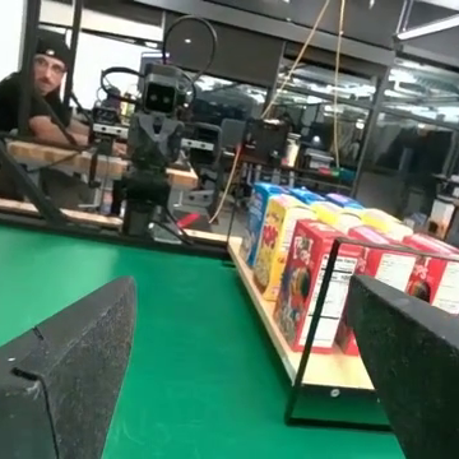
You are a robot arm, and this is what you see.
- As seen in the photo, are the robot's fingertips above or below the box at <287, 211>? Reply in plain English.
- The robot's fingertips appear below the box at <287, 211> in the photo.
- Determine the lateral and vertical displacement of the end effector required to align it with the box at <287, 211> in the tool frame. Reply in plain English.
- The sideways and vertical offset from the gripper's axis to the box at <287, 211> is 7.7 centimetres to the right and 10.1 centimetres down.
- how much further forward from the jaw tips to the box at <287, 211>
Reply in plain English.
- The approach depth from the fingertips to the box at <287, 211> is about 36.9 centimetres.
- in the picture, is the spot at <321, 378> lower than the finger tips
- Yes.
